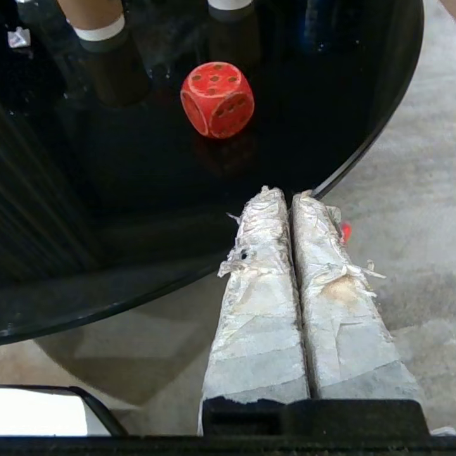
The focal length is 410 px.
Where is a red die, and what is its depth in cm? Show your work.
Location: (215, 90)
Opposite edges: (203, 64), (232, 135)
Size in pixels = √((232 - 203)² + (135 - 64)²) = 77 px
Physical size ≈ 6.5 cm
Depth = focal length × physical size / size in pixels = 410 × 6.5 / 77 = 34.6 cm
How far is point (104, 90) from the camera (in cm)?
42.4
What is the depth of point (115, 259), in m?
0.316
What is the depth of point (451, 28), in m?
1.127
